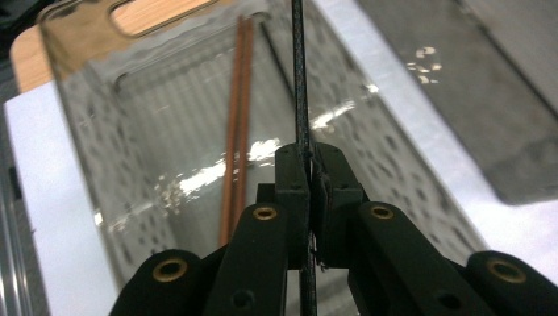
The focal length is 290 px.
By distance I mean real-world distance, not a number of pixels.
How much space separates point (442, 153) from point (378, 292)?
0.611 feet

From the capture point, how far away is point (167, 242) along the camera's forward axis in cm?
19.9

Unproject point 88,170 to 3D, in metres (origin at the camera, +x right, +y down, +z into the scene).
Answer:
(-0.100, 0.006, 0.149)

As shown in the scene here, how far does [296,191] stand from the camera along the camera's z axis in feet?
0.252

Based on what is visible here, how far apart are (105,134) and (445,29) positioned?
22.7 cm

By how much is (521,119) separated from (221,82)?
0.204 m

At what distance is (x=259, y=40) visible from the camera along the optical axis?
0.813ft

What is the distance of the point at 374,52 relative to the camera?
0.791ft

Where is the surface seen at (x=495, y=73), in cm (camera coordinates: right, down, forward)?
(12.1, -4.8, 15.8)

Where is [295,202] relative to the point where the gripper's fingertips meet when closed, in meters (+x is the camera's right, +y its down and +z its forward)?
(-0.005, 0.004, -0.037)

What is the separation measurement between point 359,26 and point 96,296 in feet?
0.973

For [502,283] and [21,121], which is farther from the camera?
[21,121]

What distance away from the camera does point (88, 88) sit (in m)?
0.197

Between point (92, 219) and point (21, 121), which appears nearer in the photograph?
point (92, 219)

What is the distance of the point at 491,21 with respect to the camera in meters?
0.240

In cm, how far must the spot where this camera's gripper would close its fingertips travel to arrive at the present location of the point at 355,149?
10.6

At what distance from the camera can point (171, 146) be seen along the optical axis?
22.6 cm

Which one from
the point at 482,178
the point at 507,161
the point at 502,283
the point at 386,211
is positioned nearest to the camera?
the point at 502,283

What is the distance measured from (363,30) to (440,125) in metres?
0.103

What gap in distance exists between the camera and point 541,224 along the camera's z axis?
195 millimetres

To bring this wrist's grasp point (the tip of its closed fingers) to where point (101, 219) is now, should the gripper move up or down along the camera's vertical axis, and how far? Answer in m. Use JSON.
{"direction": "down", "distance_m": 0.022}

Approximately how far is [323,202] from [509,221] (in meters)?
0.191

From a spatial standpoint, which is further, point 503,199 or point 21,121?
point 21,121

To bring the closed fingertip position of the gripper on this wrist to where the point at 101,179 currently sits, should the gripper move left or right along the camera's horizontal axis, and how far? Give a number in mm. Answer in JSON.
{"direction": "left", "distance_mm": 107}

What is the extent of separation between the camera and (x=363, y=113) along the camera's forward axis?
0.170 m

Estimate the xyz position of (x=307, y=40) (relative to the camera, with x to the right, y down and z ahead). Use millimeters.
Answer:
(19, -82, 198)

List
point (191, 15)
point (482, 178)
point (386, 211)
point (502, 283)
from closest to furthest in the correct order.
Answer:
point (502, 283), point (386, 211), point (482, 178), point (191, 15)
